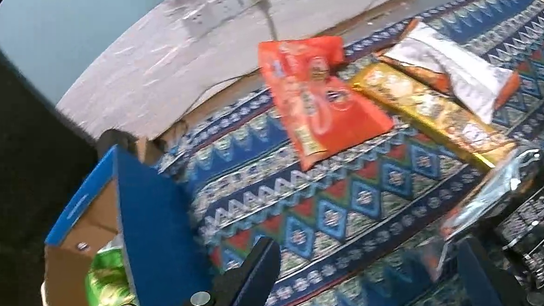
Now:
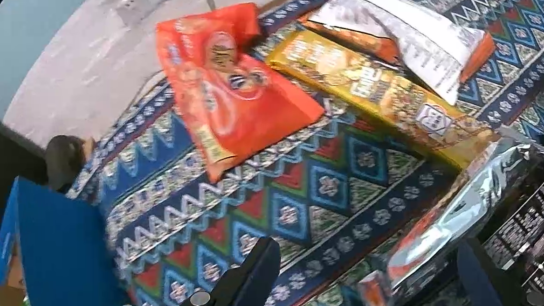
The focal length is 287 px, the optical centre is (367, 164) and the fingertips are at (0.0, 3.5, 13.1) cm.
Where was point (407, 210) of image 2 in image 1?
[453, 198]
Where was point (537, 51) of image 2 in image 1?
out of view
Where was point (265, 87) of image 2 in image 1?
[352, 102]
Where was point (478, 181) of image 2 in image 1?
[501, 174]
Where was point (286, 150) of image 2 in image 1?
[364, 151]
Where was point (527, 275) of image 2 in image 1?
[537, 242]
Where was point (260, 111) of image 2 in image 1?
[347, 119]
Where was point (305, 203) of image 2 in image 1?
[378, 189]
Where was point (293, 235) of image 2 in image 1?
[368, 212]
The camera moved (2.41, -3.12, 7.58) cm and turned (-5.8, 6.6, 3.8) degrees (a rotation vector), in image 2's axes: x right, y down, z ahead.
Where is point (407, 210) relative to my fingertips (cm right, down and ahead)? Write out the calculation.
Same point in image 1: (453, 198)
Lens distortion: small
With the camera's turn undone = (453, 198) rotated by (5.8, -6.6, -3.8) degrees = (419, 164)
Disparity in y = 164 - 210 = -46 px
Pixels from centre = 164 - 164 = 0 px
Depth = (focal length · move down - pixels from centre · move ahead) / disparity = (287 · (-3.12) - 0 · 7.58) / (-46) = (-895.44 - 0) / (-46) = -895.44 / (-46) = 19.5 cm
Right of the camera = (x - centre x) · depth / focal length = (407 - 367) · 19.5 / 287 = 2.7 cm
Down from the camera = (y - centre y) · depth / focal length = (210 - 164) · 19.5 / 287 = 3.1 cm
From the fingertips = (right, down, depth) - fingertips = (2.7, 3.1, 19.5) - (0.0, 3.5, 13.1) = (2.7, -0.4, 6.4) cm
Between the fingers? no
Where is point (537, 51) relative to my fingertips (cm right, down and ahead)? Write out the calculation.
Same point in image 1: out of view, so can't triangulate
Depth ≈ 24.6 cm
Right of the camera ≈ 17.8 cm
Down from the camera ≈ -11.9 cm
From the fingertips = (right, down, depth) - fingertips = (17.8, -11.9, 24.6) - (0.0, 3.5, 13.1) = (17.8, -15.4, 11.5) cm
Between the fingers? no
